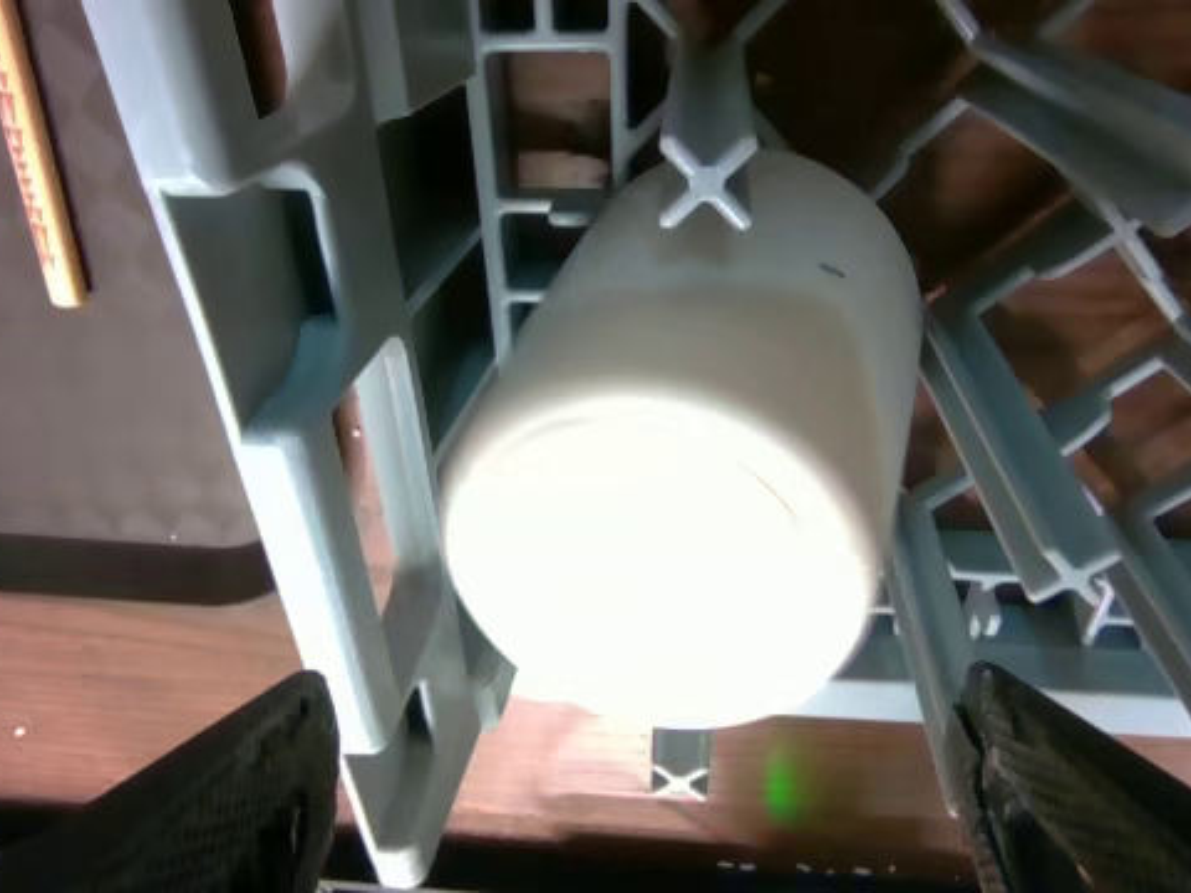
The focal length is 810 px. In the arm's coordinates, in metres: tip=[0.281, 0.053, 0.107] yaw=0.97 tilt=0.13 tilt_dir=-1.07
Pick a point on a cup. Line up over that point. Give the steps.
Cup: pixel (676, 447)
Where the gripper would land: (638, 624)
Error right in the picture: about 0.005 m
Error up in the picture: about 0.029 m
Picture right, in the arm's axes = (cos(yaw), sin(yaw)) = (cos(0.97), sin(0.97)) = (0.565, 0.825)
Picture up, in the arm's axes = (-sin(yaw), cos(yaw)) = (-0.825, 0.565)
Move = error right * picture right + error up * picture up = 0.005 * (0.565, 0.825) + 0.029 * (-0.825, 0.565) = (-0.021, 0.021) m
New position = tip + move = (0.281, 0.053) + (-0.021, 0.021) = (0.260, 0.074) m
Length of the move = sqrt((-0.021)^2 + 0.021^2) = 0.030 m
Already lined up (within 0.02 m)? 0.030 >= 0.02, so no
